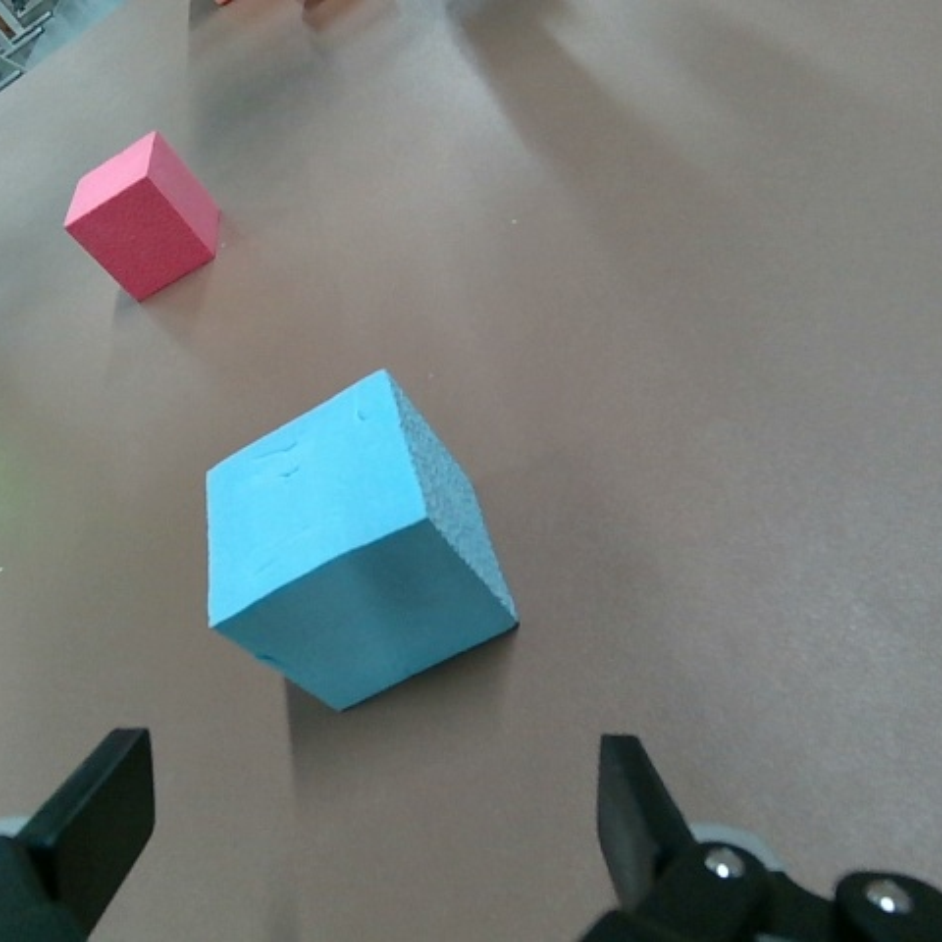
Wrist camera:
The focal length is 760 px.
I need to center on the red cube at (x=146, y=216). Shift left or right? Easy: left.
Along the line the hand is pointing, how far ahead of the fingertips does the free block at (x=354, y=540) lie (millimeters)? Roughly 25 mm ahead of the tips.
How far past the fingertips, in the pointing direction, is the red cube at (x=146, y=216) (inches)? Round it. 11 in more.
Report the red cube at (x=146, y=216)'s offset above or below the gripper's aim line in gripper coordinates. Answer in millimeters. Shift 174 mm up.
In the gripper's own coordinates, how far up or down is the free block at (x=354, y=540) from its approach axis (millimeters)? Move 41 mm up.
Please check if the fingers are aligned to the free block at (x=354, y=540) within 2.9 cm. no
